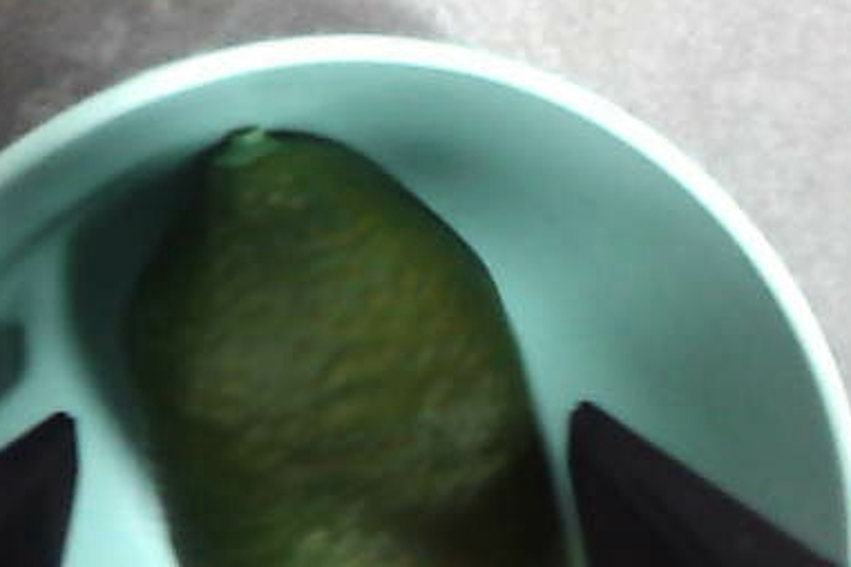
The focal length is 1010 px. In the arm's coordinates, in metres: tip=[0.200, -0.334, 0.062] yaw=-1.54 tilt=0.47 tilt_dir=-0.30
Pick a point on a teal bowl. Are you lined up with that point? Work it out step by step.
Teal bowl: pixel (680, 260)
Where the gripper would land: (335, 437)
Error right in the image ≈ 0.043 m
Error up in the image ≈ 0.022 m
Image right, in the arm's axes = (cos(yaw), sin(yaw)) = (cos(-1.54), sin(-1.54)) = (0.031, -1.000)
Image up, in the arm's axes = (-sin(yaw), cos(yaw)) = (1.000, 0.031)
Move = error right * image right + error up * image up = 0.043 * (0.031, -1.000) + 0.022 * (1.000, 0.031) = (0.023, -0.042) m
Goal = tip + move = (0.200, -0.334) + (0.023, -0.042) = (0.223, -0.376) m
Distance to move = sqrt(0.023^2 + (-0.042)^2) = 0.048 m
Lined up (within 0.02 m)? 0.048 >= 0.02, so no
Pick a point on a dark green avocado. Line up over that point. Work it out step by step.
Dark green avocado: pixel (345, 414)
Where the gripper would land: (335, 437)
Error right in the image ≈ -0.002 m
Error up in the image ≈ 0.005 m
Image right, in the arm's axes = (cos(yaw), sin(yaw)) = (cos(-1.54), sin(-1.54)) = (0.031, -1.000)
Image up, in the arm's axes = (-sin(yaw), cos(yaw)) = (1.000, 0.031)
Move = error right * image right + error up * image up = -0.002 * (0.031, -1.000) + 0.005 * (1.000, 0.031) = (0.005, 0.002) m
Goal = tip + move = (0.200, -0.334) + (0.005, 0.002) = (0.205, -0.332) m
Distance to move = sqrt(0.005^2 + 0.002^2) = 0.005 m
Already lined up (within 0.02 m)? 0.005 < 0.02, so yes
